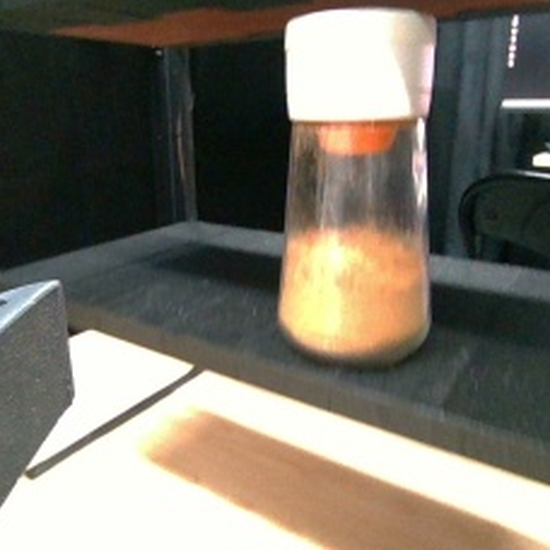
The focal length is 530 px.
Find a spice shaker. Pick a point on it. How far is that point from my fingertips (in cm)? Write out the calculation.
Where the fingertips would meet: pixel (315, 290), depth ≈ 11.2 cm
Spice shaker: pixel (355, 189), depth ≈ 21.7 cm
Forward = object depth - fingertip depth = 21.7 - 11.2 = 10.5 cm
Right of the fingertips ≈ 2.5 cm
Down from the fingertips ≈ -3.6 cm
Distance = √(forward² + right² + down²) = √(10.5² + 2.5² + (-3.6)²) = 11.4 cm
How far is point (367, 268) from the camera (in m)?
0.223
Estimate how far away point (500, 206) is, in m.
0.863
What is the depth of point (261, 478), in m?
0.305
